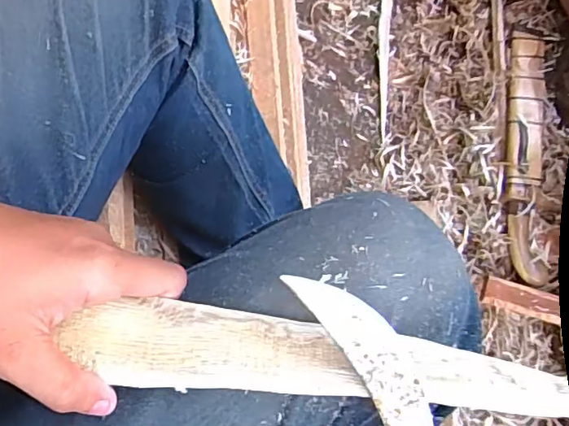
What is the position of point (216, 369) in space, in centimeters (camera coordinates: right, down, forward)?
(-3.1, 7.1, 24.2)

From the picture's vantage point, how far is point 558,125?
930mm

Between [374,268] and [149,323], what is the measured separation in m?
0.113

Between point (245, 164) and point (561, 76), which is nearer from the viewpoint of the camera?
point (245, 164)

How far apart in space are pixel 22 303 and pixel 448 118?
0.881 m

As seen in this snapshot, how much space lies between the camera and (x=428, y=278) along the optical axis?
0.274m

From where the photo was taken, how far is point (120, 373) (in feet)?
0.787

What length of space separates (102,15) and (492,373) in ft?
1.082

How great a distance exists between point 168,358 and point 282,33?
644 mm

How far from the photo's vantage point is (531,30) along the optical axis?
0.971 meters

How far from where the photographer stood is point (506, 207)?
89.7 centimetres

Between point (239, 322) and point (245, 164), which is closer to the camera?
point (239, 322)

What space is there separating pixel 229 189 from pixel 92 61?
0.604 ft

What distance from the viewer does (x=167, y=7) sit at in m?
0.391

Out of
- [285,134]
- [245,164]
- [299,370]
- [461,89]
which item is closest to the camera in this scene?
[299,370]

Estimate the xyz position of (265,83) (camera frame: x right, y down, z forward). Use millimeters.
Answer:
(-25, -173, 708)

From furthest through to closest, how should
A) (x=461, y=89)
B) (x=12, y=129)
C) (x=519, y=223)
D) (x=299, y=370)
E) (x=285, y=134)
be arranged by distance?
(x=461, y=89)
(x=519, y=223)
(x=285, y=134)
(x=12, y=129)
(x=299, y=370)

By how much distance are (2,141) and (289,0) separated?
1.962 feet

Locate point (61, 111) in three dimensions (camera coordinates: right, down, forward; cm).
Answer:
(-15.1, -6.8, 35.9)

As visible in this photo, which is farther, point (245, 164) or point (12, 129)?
point (245, 164)

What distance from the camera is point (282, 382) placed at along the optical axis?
0.797 feet

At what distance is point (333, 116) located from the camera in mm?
913

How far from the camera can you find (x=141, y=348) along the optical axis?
245mm
